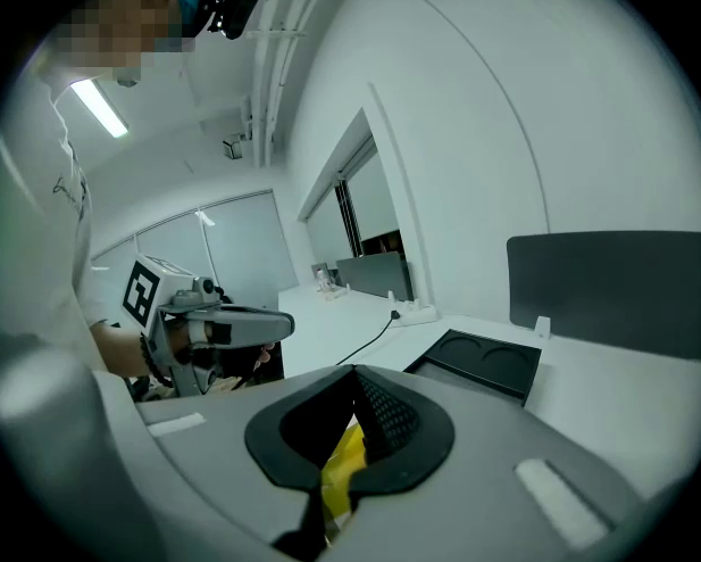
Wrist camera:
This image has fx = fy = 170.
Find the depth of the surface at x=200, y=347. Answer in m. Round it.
0.14

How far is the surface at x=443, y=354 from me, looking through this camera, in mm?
298

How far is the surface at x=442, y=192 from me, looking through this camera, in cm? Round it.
54

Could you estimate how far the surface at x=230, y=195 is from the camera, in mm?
2183

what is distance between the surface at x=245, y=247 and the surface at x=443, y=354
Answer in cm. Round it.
279

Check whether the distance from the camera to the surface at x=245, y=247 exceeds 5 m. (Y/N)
N

